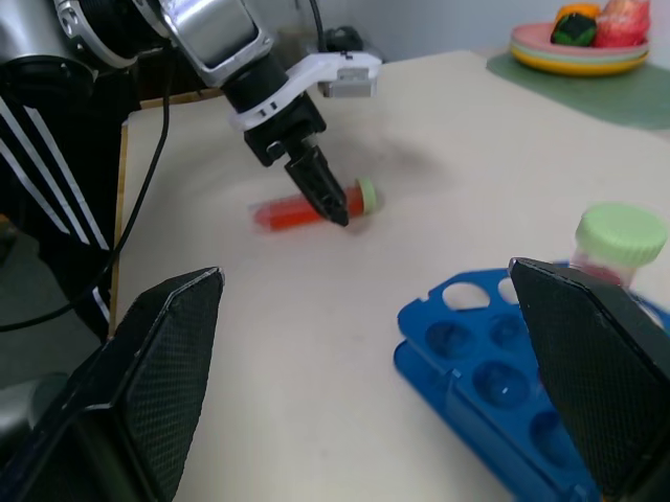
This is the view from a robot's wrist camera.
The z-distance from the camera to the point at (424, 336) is 237 millimetres.
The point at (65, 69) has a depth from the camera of 312 millimetres.
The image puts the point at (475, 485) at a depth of 211 millimetres.
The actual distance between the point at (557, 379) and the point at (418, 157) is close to 402 millimetres.
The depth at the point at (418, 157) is 458 millimetres.
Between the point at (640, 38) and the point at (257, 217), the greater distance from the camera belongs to the point at (640, 38).
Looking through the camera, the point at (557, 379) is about 81 millimetres away.
